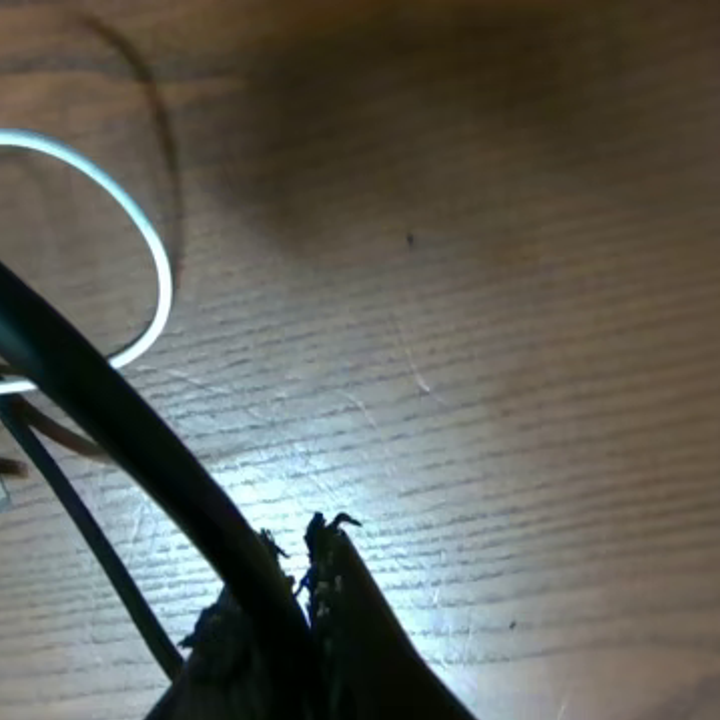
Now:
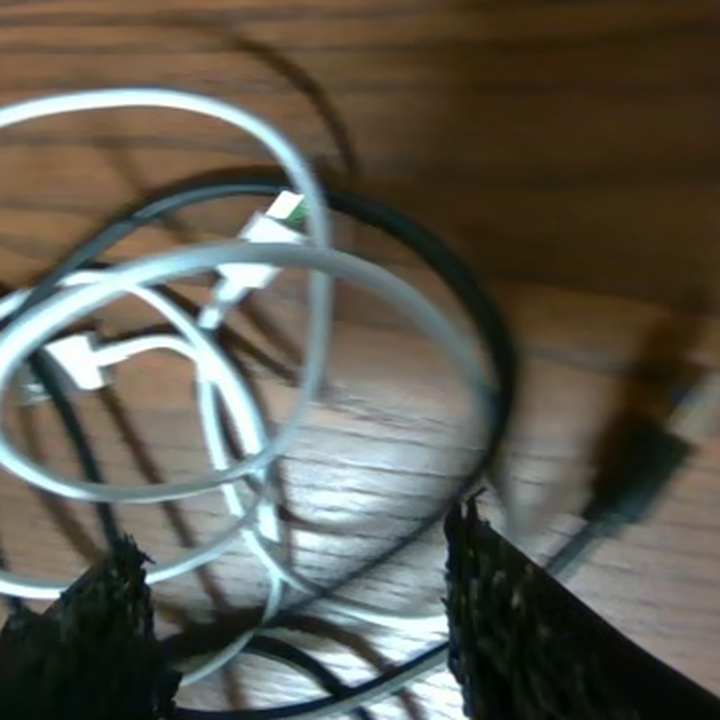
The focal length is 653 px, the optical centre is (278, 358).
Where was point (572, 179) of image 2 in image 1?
out of view
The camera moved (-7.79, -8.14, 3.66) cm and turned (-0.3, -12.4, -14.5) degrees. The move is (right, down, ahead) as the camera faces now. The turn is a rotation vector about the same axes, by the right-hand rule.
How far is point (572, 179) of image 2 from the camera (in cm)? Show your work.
Same point in image 1: out of view, so can't triangulate
Depth by eye ≈ 12.1 cm
